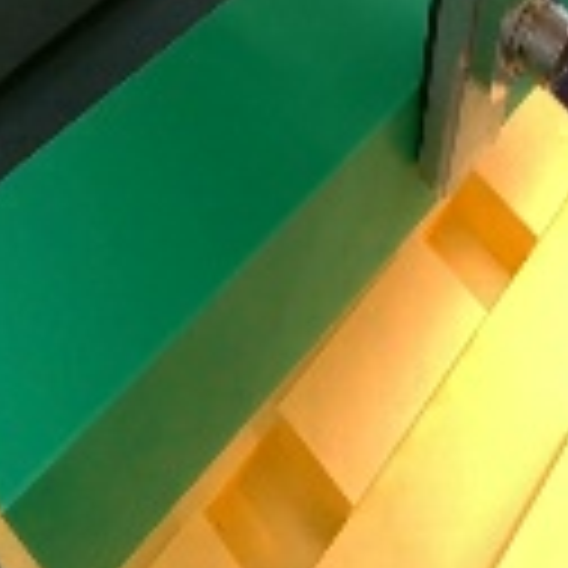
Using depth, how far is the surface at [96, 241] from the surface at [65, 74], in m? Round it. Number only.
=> 0.24
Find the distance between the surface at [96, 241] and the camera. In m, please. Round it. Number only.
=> 0.11
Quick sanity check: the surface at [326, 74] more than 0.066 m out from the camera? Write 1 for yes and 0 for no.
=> 1
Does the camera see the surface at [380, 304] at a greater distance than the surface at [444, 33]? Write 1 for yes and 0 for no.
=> 1
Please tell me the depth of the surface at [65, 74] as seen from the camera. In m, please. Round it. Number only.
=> 0.33
